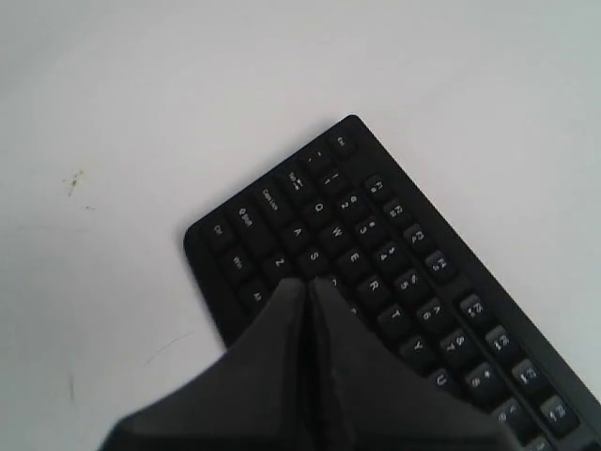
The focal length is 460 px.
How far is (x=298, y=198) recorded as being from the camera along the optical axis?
285 millimetres

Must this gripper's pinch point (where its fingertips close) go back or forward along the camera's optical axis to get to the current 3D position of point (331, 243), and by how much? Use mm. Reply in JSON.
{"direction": "forward", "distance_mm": 151}

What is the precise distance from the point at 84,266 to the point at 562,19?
0.372 m

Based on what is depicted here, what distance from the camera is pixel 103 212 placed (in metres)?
0.326

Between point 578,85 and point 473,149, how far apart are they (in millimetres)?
86

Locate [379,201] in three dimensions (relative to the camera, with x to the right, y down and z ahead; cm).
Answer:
(4.8, -0.3, 27.5)

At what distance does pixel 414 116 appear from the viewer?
1.025ft

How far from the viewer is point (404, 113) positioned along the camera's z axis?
0.314m

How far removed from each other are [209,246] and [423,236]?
13.0cm

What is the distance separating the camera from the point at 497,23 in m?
0.328

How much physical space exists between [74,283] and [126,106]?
135 millimetres

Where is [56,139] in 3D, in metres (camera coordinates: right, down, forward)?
(-0.184, -0.051, 0.355)

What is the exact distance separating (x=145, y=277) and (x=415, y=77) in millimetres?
228

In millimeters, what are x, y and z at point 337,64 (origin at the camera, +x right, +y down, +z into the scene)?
(27, -103, 336)

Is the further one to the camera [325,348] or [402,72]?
[402,72]

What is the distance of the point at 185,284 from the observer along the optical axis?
29.9cm

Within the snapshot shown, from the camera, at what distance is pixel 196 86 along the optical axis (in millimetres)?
349

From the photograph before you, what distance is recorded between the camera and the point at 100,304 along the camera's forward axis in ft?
0.998

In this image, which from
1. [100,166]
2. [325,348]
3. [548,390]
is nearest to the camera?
[325,348]

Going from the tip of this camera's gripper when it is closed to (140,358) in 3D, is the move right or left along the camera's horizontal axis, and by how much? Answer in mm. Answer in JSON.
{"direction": "left", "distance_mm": 100}

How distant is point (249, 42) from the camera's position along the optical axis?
35.5 centimetres

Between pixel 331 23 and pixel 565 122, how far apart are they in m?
0.176

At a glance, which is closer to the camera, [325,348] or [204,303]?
[325,348]

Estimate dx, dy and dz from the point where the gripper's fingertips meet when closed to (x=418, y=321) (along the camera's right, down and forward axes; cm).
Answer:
(6.2, 2.8, 12.9)

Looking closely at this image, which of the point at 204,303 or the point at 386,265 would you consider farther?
the point at 204,303

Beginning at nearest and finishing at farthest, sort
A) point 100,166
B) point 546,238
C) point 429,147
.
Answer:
point 546,238
point 429,147
point 100,166

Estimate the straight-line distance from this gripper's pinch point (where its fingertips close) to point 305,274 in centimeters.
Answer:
14.8
